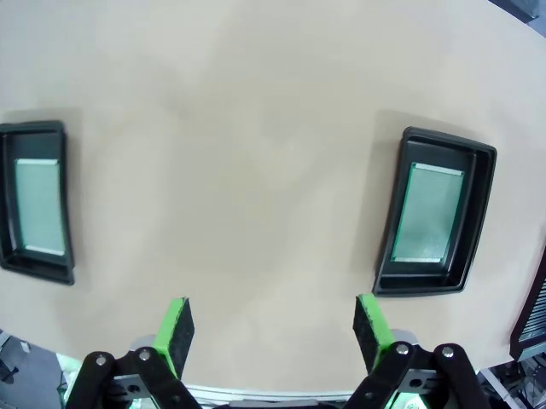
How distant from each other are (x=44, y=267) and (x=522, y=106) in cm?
67.3

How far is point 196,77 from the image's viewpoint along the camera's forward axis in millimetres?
282

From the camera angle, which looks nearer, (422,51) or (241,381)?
(422,51)

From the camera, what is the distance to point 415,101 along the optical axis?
0.984ft

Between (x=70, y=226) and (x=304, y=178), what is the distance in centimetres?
28.2

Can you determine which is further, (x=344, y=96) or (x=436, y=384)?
(x=344, y=96)

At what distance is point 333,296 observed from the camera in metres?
0.359

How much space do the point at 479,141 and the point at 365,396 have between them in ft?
1.178

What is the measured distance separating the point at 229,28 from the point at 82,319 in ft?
1.354

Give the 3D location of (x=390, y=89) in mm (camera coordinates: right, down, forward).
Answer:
(126, -127, 296)

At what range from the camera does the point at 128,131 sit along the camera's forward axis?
29.2cm

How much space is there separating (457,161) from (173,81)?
1.094ft

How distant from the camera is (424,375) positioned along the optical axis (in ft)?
0.281

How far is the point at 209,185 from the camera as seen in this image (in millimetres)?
313

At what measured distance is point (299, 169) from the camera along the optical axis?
314 mm

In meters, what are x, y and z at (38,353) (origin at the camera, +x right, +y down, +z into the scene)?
(-1.529, 0.949, 1.416)

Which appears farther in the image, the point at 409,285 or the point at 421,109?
the point at 409,285

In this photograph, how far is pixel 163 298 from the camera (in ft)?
1.137

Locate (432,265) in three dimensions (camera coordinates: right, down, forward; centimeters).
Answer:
(20.8, 7.4, 35.6)

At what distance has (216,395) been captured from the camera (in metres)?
0.428

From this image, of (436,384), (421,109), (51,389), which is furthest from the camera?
(51,389)

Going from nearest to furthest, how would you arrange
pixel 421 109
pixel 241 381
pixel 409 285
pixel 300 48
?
1. pixel 300 48
2. pixel 421 109
3. pixel 409 285
4. pixel 241 381

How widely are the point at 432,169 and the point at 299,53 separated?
7.77 inches
